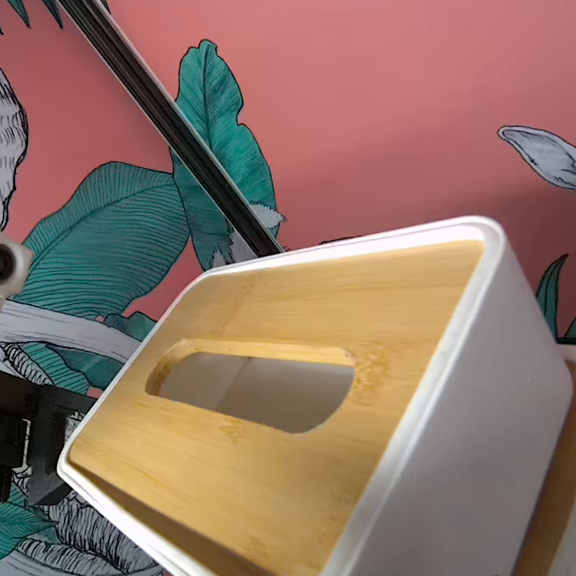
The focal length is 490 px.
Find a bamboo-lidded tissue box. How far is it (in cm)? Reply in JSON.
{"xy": [316, 440], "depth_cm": 13.2}
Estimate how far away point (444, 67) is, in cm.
51.5
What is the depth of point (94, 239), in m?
0.758
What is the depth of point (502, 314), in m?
0.127
